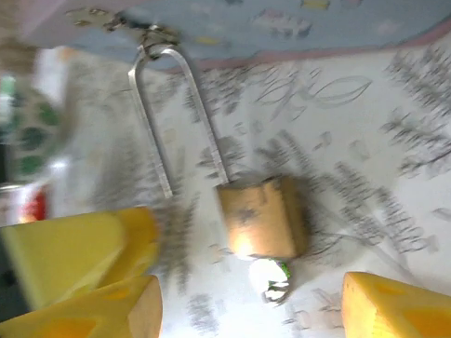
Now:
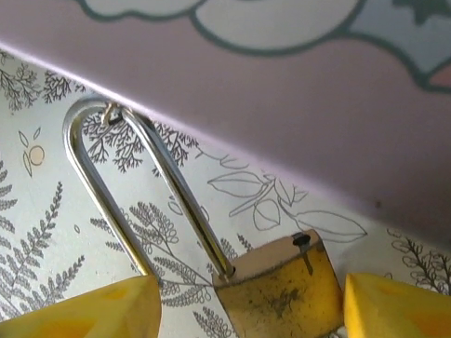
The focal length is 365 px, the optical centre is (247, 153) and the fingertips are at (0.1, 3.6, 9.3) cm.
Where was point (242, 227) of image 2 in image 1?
[279, 126]
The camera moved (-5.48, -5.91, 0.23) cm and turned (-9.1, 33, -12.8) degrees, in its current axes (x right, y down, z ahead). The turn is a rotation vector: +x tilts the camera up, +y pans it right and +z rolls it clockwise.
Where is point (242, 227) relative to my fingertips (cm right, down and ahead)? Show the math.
Same point in image 1: (279, 126)
Lens distortion: small
With the camera's turn undone = (279, 126) rotated by (9.1, -33, 12.8) degrees = (66, 41)
Shift in y = 41 - 227 = -186 px
Pixels from centre = 41 - 153 = -112 px
Depth = (focal length × move down - pixels from centre × move ahead) / shift = (365 × (-5.91) - (-112) × 0.23) / (-186) = (-2157.15 - (-25.76)) / (-186) = -2131.39 / (-186) = 11.5 cm
Right of the camera = (x - centre x) × depth / focal length = (242 - 247) × 11.5 / 365 = -0.2 cm
Down from the camera = (y - centre y) × depth / focal length = (227 - 153) × 11.5 / 365 = 2.3 cm
Offset = (right, down, depth) - fingertips = (-0.2, 2.3, 11.5) - (0.1, 3.6, 9.3) = (-0.3, -1.3, 2.2) cm
Between the fingers? no
